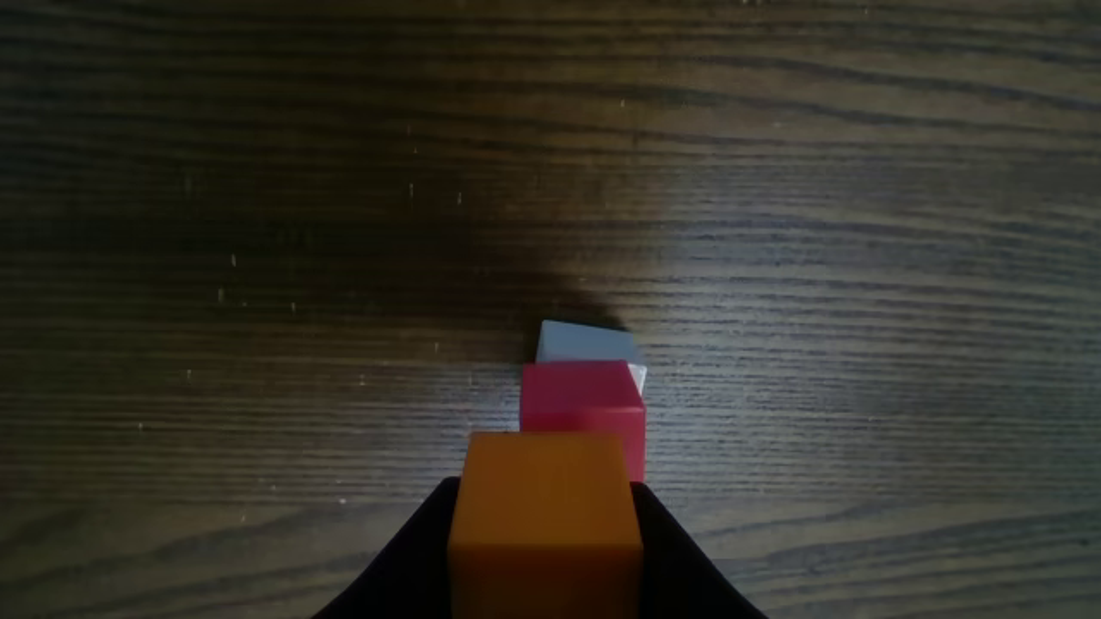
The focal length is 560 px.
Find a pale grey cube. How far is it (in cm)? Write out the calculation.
Pixel: (585, 344)
Edge pixels: (540, 334), (646, 366)
Apparent size = sqrt((646 - 540)^2 + (366 - 334)^2) = 111 px
Physical size ≈ 3.0 cm
Depth = focal length * physical size / apparent size = 560 * 3.0 / 111 = 15.1 cm
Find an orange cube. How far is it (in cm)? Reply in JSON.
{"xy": [546, 527], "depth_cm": 7.7}
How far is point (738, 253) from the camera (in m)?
0.156
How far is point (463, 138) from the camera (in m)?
0.147
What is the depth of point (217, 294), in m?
0.156
